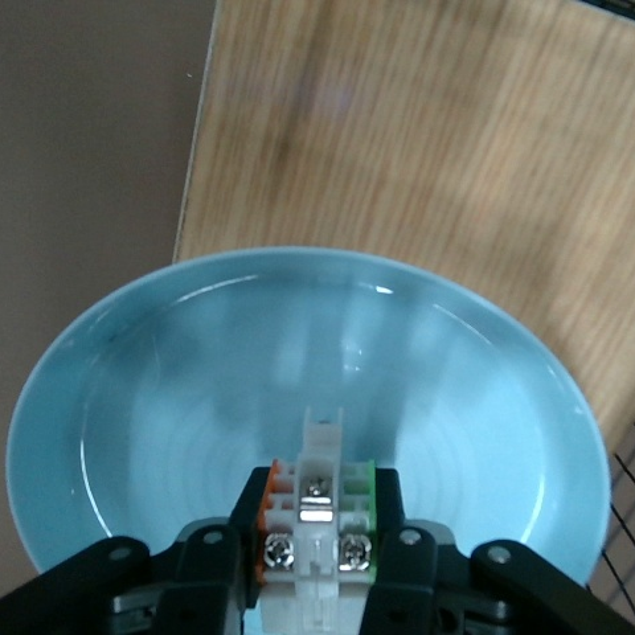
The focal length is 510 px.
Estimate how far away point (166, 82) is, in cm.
27.0
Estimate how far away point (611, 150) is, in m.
0.132
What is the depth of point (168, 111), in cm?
27.6
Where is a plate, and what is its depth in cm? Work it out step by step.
Pixel: (185, 380)
Edge pixels: (17, 404), (593, 419)
Size in pixels = √((593 - 17)² + (419 - 404)²) = 576 px
Real size ≈ 15.1 cm
Distance from the camera = focal length · real size / size in pixels = 510 · 15.1 / 576 = 13.4 cm
